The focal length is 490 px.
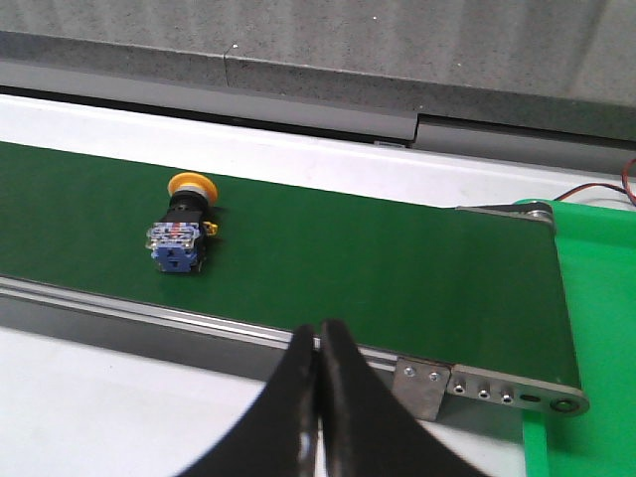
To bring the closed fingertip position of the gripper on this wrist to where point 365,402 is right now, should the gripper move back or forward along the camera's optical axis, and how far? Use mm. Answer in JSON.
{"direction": "back", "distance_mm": 39}

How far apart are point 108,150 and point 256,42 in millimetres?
214

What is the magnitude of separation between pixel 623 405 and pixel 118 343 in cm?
37.4

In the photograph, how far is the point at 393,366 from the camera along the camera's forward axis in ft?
1.03

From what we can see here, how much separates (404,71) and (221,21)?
0.25m

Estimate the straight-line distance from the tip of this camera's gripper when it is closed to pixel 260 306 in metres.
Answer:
0.22

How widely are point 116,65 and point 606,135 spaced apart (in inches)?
21.72

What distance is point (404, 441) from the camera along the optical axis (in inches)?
2.64

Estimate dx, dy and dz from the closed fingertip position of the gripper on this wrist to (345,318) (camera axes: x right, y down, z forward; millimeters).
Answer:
(17, 29, 211)

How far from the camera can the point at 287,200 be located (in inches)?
16.26

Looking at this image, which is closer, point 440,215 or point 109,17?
point 440,215

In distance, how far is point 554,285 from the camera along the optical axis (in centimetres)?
34.9

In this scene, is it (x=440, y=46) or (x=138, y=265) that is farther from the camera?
(x=440, y=46)

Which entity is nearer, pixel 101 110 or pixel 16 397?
pixel 16 397

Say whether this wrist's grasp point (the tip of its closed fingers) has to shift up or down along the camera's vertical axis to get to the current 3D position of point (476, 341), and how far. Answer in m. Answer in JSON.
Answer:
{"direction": "down", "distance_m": 0.041}

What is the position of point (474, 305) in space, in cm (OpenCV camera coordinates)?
(10.9, 5.4, 33.6)

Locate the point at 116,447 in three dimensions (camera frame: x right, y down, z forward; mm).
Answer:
(-131, 146, 328)

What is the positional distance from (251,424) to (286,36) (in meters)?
0.58

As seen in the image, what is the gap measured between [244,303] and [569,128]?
0.40 m

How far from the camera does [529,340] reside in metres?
0.31

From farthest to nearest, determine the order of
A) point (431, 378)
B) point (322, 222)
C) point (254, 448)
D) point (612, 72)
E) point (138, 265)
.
point (612, 72) → point (322, 222) → point (138, 265) → point (431, 378) → point (254, 448)

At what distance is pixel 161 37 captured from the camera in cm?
58.1

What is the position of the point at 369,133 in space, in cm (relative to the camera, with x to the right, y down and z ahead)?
(6.6, -11.3, 59.5)

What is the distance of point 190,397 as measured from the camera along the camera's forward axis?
0.35 meters

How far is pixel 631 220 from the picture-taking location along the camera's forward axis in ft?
1.50

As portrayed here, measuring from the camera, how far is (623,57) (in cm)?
56.8

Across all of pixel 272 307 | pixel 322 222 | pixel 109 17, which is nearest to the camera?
pixel 272 307
